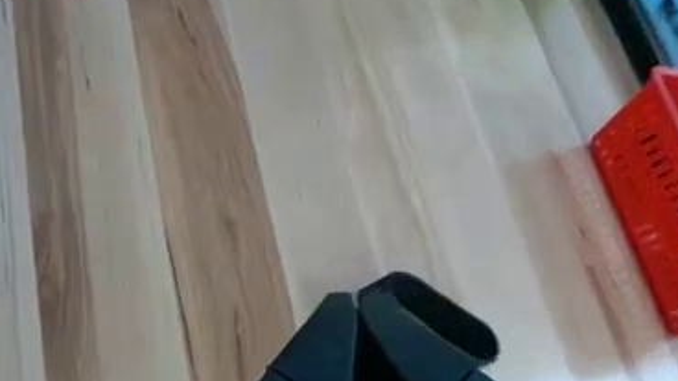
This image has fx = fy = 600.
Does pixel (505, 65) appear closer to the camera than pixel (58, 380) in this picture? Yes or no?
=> no
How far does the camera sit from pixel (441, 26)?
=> 35.2 centimetres
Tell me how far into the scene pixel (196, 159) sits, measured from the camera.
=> 23.1 centimetres
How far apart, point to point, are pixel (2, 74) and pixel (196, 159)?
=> 7.4 centimetres
